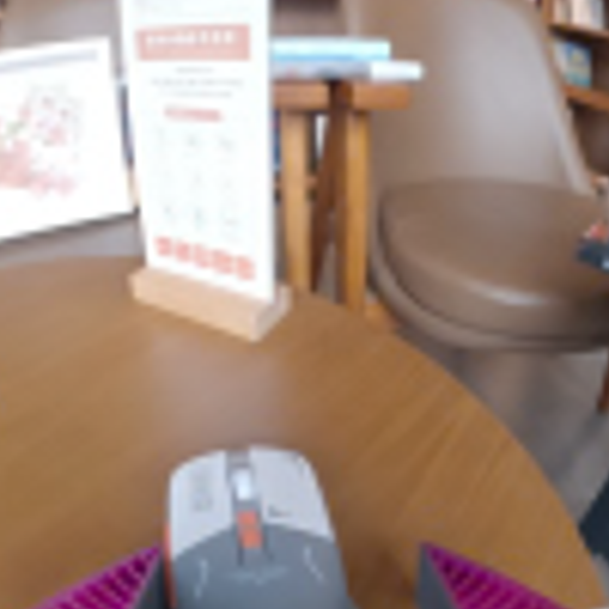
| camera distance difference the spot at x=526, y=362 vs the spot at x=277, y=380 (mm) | 927 |
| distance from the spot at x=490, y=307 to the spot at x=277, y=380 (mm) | 378 |
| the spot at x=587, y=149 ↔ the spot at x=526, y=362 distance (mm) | 1841 |
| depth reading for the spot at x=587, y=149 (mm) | 2454 |
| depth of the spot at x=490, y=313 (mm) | 592 |
